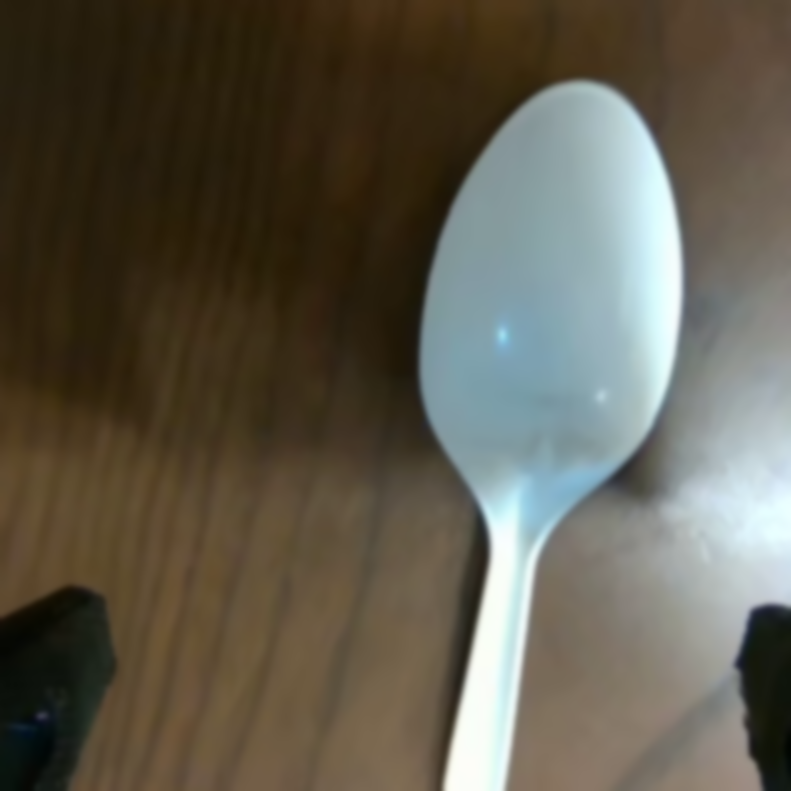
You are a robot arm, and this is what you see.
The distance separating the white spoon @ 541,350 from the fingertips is 4.6 centimetres.
